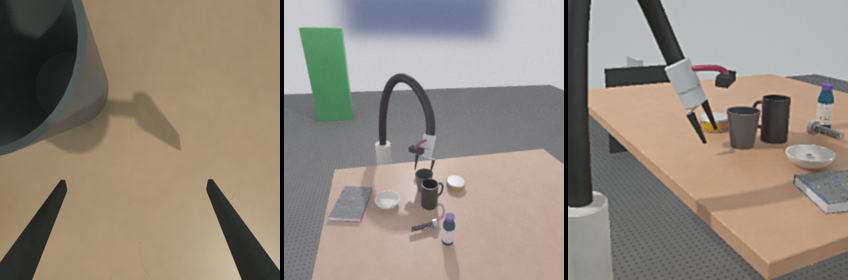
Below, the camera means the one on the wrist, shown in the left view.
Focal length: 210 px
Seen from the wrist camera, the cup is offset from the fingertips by 6.5 cm to the left.
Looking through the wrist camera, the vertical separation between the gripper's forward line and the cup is 5.4 cm up.
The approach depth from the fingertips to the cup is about 6.2 cm.
